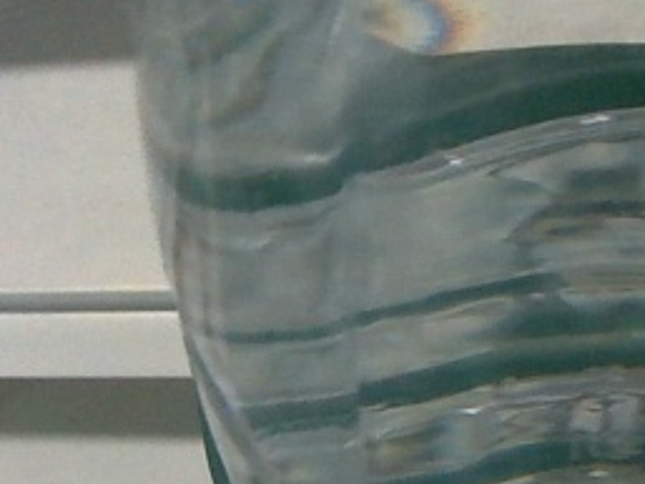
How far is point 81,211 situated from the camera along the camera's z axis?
418 mm

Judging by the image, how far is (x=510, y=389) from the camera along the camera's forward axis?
0.08 meters

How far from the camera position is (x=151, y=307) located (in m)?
0.38

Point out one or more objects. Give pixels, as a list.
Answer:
- water bottle (633, 206)

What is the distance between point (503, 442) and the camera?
3.20 inches
